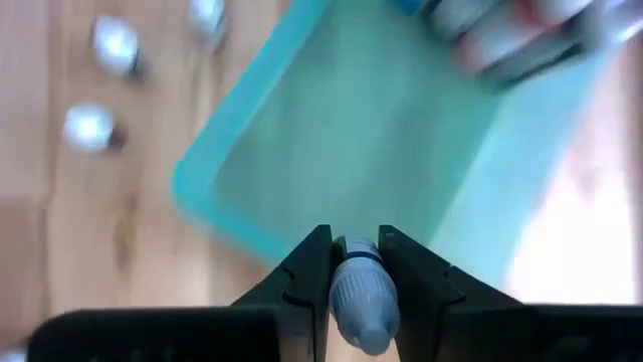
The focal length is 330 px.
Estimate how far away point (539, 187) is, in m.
0.288
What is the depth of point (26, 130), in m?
0.196
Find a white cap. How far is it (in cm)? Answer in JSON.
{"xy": [115, 34], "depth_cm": 17.1}
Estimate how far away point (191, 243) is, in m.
0.217
